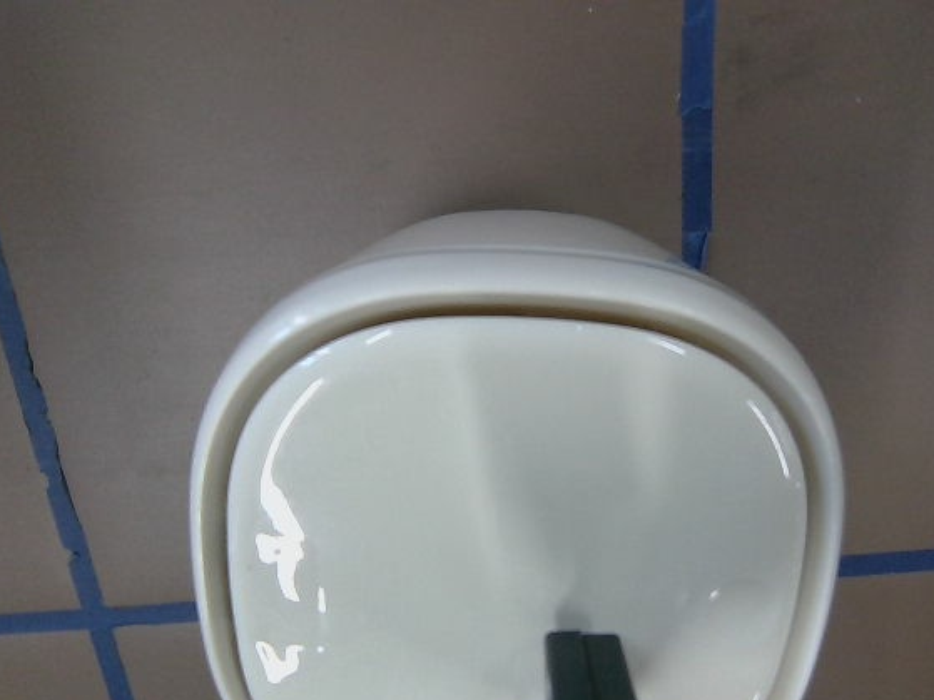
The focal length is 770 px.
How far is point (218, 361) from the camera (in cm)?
27.7
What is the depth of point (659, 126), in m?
0.25
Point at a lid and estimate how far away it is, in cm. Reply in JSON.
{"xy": [456, 488], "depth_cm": 14.6}
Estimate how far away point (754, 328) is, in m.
0.14
